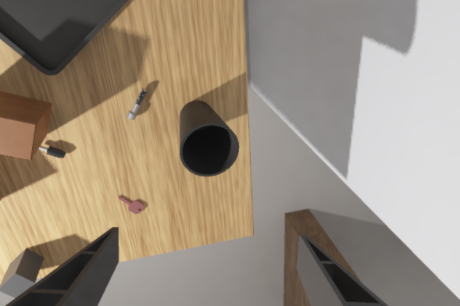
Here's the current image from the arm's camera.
Side of the tray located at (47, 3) with respect to the end effector: left or right?
left
The gripper must shift which way to line up with the block located at (21, 273), left or right?
left
Depth of the key from the viewer? Spell it out.
fifty-one centimetres
what's the forward distance to the block located at (4, 123) from the fingertips along the gripper's axis
Spell it out.
twenty-one centimetres
How far ahead, along the approach direction, is the tray from the gripper fingers? Spell it out.
twenty-six centimetres
I'm trying to aim at the bolt — tell me the sideways and up/down shift. Spell it out.
left by ten centimetres, up by four centimetres
Is the block located at (4, 123) left or right of the gripper, and by how much? Spell it out.
left by twenty-two centimetres
